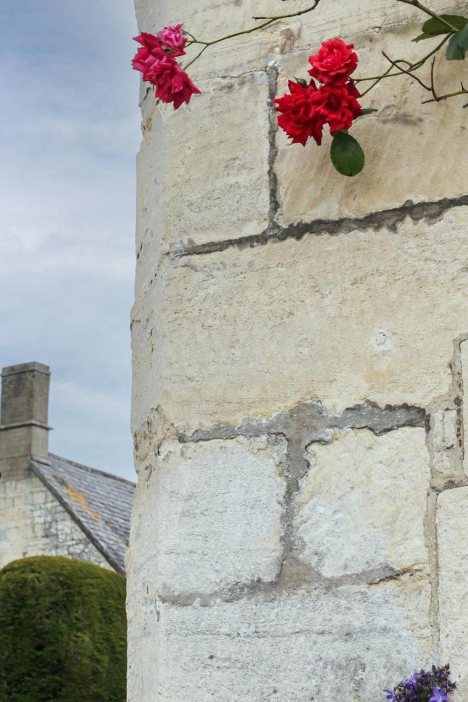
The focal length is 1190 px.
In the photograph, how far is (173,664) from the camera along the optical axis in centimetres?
208

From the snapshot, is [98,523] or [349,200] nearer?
[349,200]

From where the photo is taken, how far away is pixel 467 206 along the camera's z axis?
2026mm

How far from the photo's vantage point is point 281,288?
2165 millimetres

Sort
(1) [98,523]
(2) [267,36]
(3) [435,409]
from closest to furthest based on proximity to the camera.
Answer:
(3) [435,409]
(2) [267,36]
(1) [98,523]

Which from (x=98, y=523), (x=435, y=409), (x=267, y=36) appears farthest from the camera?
(x=98, y=523)

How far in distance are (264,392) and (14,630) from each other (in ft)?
30.5

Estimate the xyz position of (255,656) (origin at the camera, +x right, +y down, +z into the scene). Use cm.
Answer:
(4, 51, 202)

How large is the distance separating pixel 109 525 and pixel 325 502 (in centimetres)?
1426

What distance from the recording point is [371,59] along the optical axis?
219cm

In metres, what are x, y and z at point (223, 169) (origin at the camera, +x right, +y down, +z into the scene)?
(-0.02, -0.35, 2.29)

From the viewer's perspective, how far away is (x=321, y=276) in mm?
2131

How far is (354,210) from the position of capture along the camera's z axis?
6.98 feet

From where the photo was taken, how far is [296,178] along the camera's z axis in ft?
7.23

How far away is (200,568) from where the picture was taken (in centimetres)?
210

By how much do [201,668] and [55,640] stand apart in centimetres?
907

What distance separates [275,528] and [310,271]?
462mm

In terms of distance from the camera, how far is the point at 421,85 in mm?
2102

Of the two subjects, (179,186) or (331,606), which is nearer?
(331,606)

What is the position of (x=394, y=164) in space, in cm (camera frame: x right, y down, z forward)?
(29, -33, 211)

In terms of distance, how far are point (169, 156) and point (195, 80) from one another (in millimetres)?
164

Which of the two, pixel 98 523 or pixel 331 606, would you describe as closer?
pixel 331 606

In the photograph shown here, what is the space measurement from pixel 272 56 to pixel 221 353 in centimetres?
60
